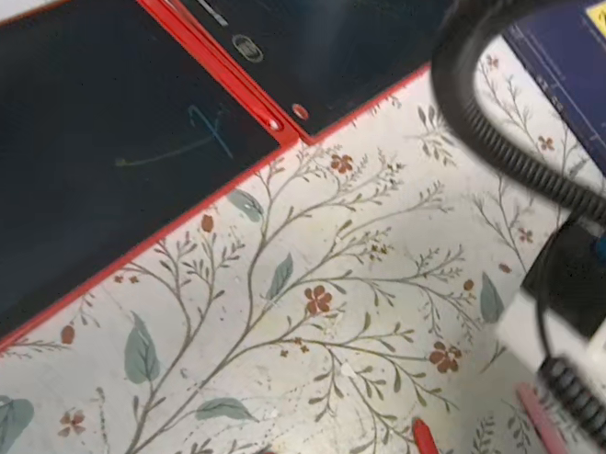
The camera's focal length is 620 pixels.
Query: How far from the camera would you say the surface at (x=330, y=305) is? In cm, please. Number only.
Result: 32.2
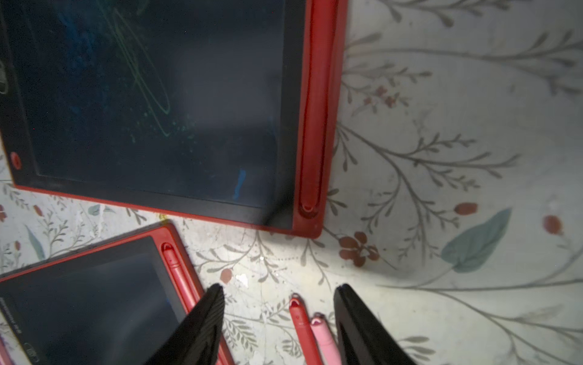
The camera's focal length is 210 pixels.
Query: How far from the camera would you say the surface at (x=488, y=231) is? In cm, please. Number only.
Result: 9.3
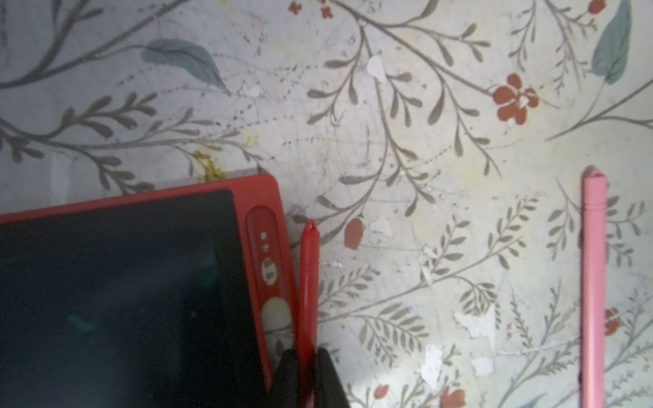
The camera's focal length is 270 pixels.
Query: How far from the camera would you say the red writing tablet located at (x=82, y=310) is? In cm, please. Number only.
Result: 7.7
